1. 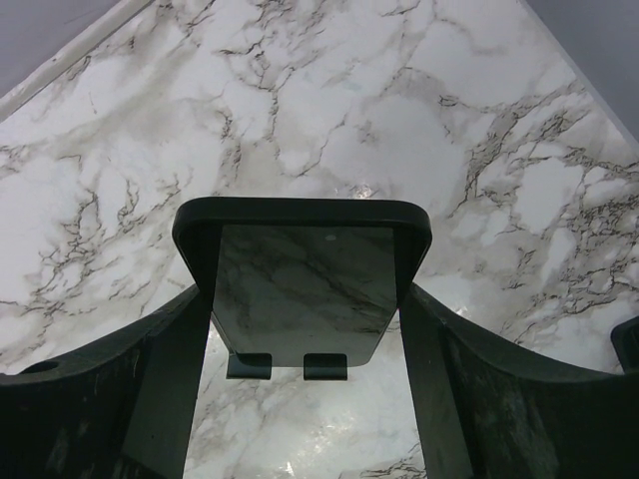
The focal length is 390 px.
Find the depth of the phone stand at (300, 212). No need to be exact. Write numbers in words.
One hundred two millimetres.
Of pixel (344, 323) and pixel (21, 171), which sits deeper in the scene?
Pixel (21, 171).
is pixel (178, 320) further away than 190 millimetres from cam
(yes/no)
No.
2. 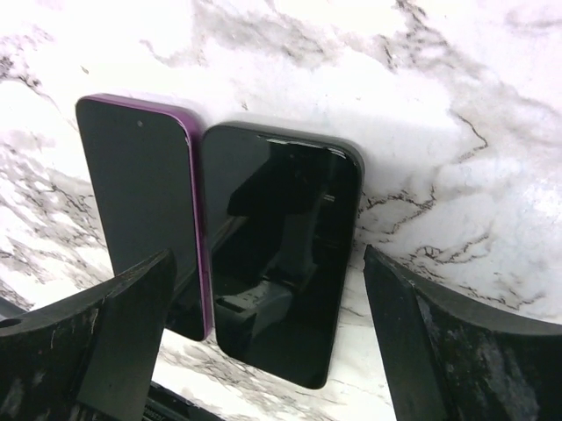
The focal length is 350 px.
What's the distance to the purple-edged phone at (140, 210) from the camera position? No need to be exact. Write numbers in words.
One hundred eighty-four millimetres.
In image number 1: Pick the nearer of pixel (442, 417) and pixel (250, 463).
Pixel (442, 417).
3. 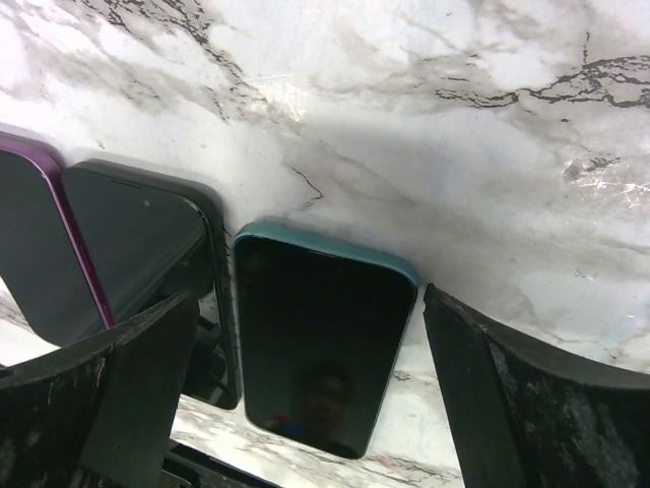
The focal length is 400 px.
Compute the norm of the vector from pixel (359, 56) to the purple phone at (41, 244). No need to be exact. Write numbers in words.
One hundred seventy-seven millimetres.
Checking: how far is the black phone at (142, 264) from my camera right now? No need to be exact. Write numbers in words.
One hundred seventy-seven millimetres.
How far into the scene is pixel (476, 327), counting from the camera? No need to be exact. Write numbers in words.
One hundred one millimetres.
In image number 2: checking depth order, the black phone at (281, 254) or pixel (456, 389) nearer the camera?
Pixel (456, 389).
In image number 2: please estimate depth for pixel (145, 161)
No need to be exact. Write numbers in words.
One hundred sixty-seven millimetres.
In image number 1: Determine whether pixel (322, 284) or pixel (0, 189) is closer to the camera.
Pixel (322, 284).
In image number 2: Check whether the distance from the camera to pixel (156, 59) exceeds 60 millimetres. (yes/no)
Yes.
